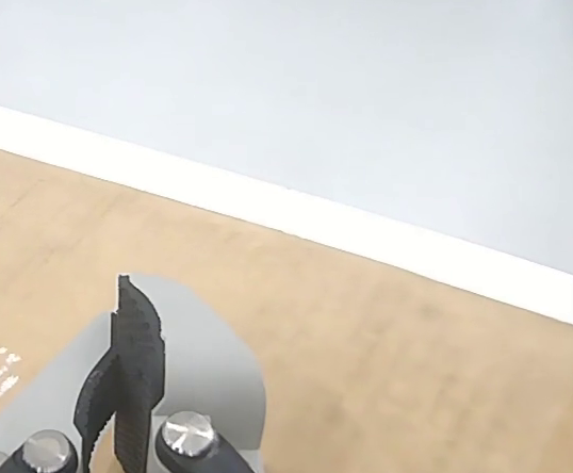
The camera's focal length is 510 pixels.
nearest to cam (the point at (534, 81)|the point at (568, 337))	point at (568, 337)
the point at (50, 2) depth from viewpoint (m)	2.40
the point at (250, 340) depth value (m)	0.15
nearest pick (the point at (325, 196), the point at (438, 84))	point at (325, 196)
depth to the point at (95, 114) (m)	1.69
